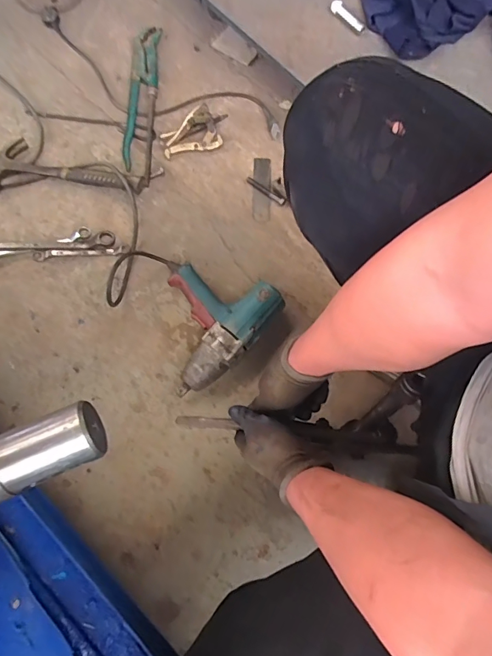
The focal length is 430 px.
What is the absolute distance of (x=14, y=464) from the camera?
0.292m

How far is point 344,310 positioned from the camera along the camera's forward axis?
0.382 metres

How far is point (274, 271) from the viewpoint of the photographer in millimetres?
852

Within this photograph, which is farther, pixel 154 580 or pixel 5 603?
pixel 154 580

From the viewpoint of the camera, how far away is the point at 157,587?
0.694 m

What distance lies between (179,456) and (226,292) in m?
0.322

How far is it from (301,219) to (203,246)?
1.464ft

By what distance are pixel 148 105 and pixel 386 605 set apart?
1.004 metres

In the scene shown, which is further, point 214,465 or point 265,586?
point 214,465

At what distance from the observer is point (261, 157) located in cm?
92.3

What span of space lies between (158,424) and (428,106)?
62.7 cm

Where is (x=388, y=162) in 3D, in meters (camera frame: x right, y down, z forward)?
(0.121, -0.141, 0.368)

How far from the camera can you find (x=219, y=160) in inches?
36.30

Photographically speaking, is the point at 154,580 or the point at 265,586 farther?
the point at 154,580

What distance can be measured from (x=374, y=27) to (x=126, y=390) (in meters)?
0.869

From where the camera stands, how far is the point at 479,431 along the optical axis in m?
0.353

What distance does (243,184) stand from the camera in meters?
0.899

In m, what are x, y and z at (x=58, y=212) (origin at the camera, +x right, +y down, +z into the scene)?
(-0.391, -0.241, 0.896)

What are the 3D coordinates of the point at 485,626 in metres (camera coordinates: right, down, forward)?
(0.146, 0.183, 0.258)

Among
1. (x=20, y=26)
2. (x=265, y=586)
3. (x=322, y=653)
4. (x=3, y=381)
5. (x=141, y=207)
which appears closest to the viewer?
(x=322, y=653)

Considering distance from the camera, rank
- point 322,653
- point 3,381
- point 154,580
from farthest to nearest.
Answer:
point 3,381, point 154,580, point 322,653

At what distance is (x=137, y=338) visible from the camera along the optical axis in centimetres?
81.9

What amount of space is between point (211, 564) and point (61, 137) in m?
0.911
